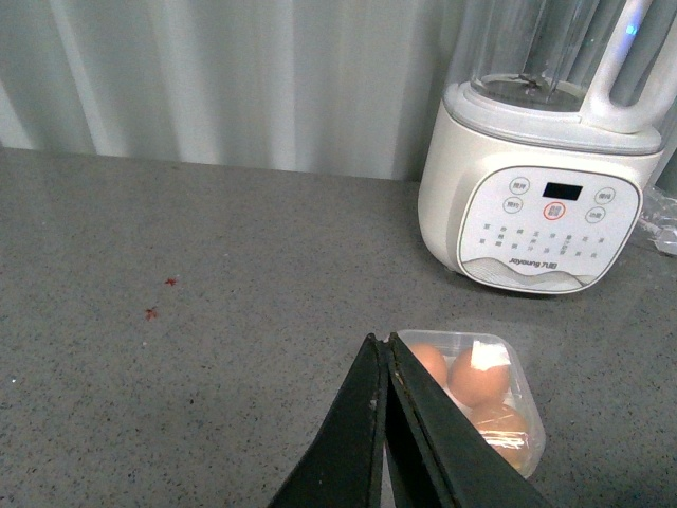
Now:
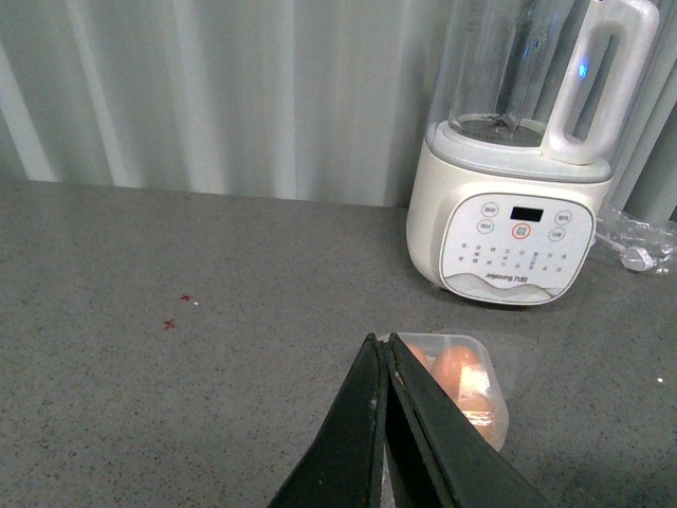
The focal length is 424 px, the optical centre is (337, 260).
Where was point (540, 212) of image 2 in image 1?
[577, 189]
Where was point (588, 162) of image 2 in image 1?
[636, 131]
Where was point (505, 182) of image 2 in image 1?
[538, 153]
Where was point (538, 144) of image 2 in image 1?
[577, 109]
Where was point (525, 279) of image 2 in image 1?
[554, 266]
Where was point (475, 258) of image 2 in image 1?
[498, 241]
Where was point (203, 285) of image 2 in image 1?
[191, 267]
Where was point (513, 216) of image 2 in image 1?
[546, 193]
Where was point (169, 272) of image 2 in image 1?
[154, 252]
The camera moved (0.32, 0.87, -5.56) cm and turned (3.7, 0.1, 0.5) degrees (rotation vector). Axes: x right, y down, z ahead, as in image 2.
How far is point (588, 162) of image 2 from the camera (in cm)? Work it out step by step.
Same point in image 1: (636, 131)
Lens distortion: small
Without the rotation = (636, 131) rotated by (-3.7, -0.1, -0.5) degrees = (629, 158)
Parallax in x = 629 - 588 = 41 px
Pixels from centre = 629 - 337 = 292 px
Depth = (focal length · move right - pixels from centre · move ahead) / parallax = (424 · 0.32 - 292 · (-5.56)) / 41 = (135.68 - (-1623.52)) / 41 = 1759.2 / 41 = 42.9 cm
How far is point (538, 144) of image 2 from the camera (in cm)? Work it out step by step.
Same point in image 1: (577, 109)
Lens distortion: small
Without the rotation = (577, 109) rotated by (-3.7, -0.1, -0.5) degrees = (570, 137)
Parallax in x = 570 - 538 = 32 px
Pixels from centre = 570 - 337 = 233 px
Depth = (focal length · move right - pixels from centre · move ahead) / parallax = (424 · 0.32 - 233 · (-5.56)) / 32 = (135.68 - (-1295.48)) / 32 = 1431.16 / 32 = 44.7 cm
